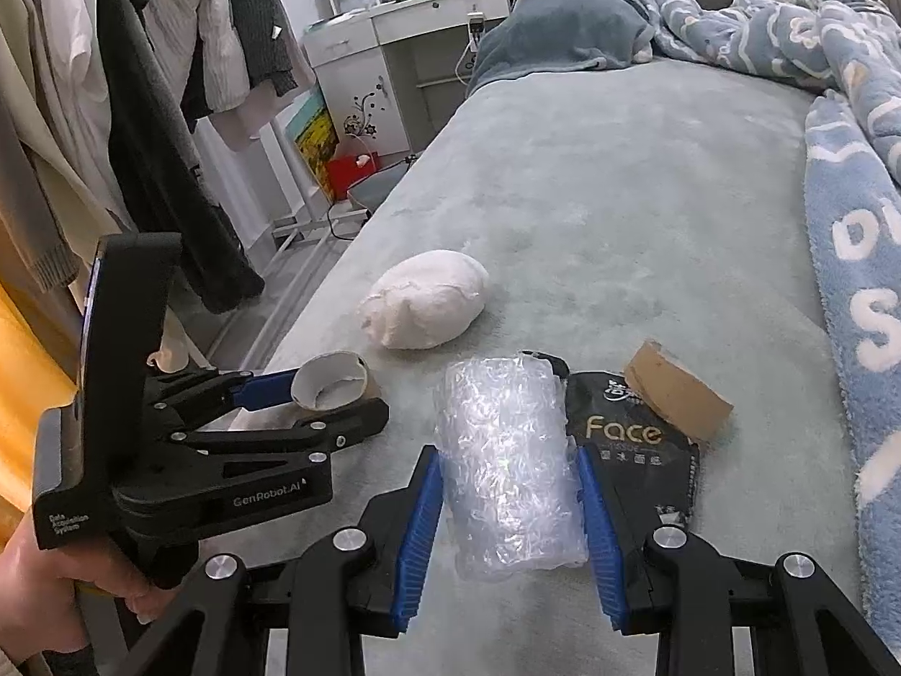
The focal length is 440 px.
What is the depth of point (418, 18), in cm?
119.1
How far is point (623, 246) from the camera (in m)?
0.29
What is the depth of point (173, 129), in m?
0.48
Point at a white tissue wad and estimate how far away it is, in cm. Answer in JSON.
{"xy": [423, 300], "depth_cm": 22.8}
